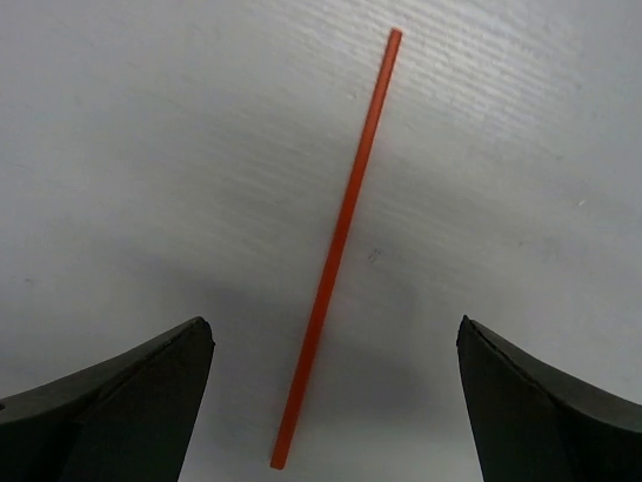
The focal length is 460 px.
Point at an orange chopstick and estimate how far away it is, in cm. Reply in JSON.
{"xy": [326, 285], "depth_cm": 18.6}
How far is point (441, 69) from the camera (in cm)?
15.9
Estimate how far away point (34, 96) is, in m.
0.16
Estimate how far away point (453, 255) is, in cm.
18.1
